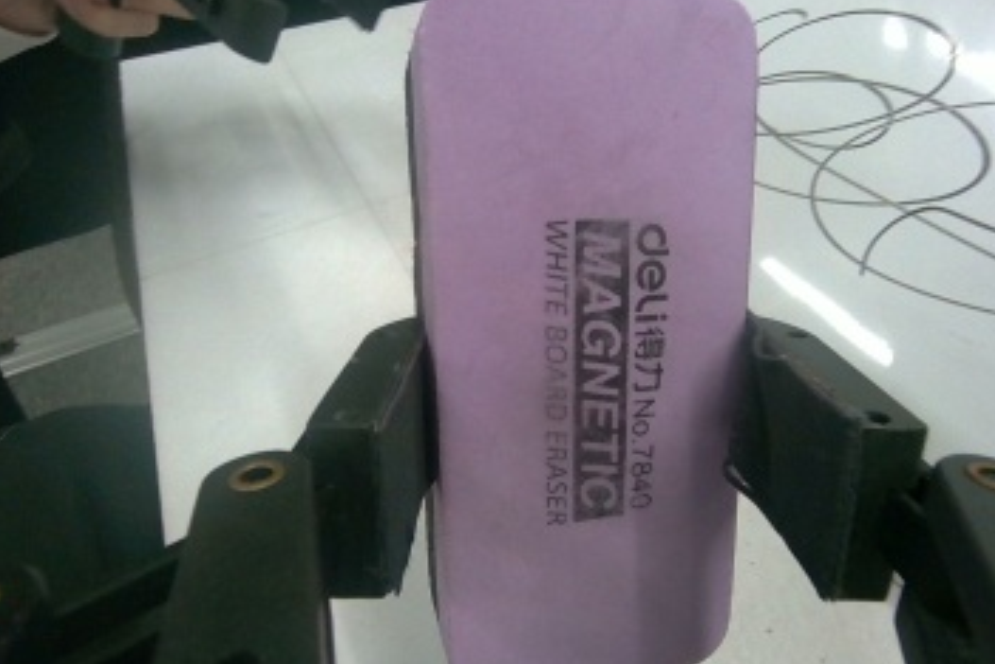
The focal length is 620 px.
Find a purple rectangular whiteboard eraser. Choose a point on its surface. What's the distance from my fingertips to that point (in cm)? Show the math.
Where the fingertips would meet: pixel (577, 364), depth ~ 11.2 cm
Purple rectangular whiteboard eraser: pixel (582, 86), depth ~ 8.1 cm
Forward = object depth - fingertip depth = 8.1 - 11.2 = -3.1 cm
Right of the fingertips ~ -0.2 cm
Down from the fingertips ~ -3.8 cm
Distance = sqrt(forward**2 + right**2 + down**2) = sqrt((-3.1)**2 + (-0.2)**2 + (-3.8)**2) = 4.9 cm
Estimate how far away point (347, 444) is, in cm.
6.7
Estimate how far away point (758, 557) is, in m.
0.177
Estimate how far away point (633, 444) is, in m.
0.088
